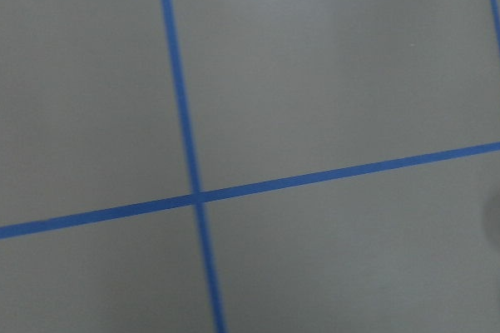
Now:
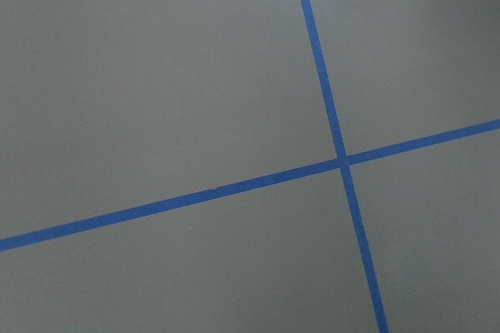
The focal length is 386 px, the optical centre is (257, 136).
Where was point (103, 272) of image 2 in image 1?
out of view
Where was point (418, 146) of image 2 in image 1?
[283, 187]
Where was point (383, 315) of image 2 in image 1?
out of view
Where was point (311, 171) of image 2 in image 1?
[159, 206]
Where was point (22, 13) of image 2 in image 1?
out of view
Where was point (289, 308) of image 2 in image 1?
out of view
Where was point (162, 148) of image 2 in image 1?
out of view
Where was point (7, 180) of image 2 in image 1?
out of view
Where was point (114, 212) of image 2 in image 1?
out of view
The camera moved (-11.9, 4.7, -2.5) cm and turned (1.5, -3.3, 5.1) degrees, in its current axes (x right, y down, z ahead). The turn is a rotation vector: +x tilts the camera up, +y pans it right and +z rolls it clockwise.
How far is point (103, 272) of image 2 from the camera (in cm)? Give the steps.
Same point in image 1: out of view, so can't triangulate
Depth by eye ≈ 34.9 cm
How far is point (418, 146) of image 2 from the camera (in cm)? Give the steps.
Same point in image 1: (283, 187)
Lens distortion: small
Corrected for the turn = (283, 187) rotated by (-1.5, 3.3, -5.1) degrees = (310, 194)
Disparity in x = 310 - 418 = -108 px
Pixels from centre = 310 - 257 = 53 px
Depth = (focal length × move right - pixels from centre × move ahead) / disparity = (386 × (-11.9) - 53 × (-2.5)) / (-108) = (-4593.4 - (-132.5)) / (-108) = -4460.9 / (-108) = 41.3 cm
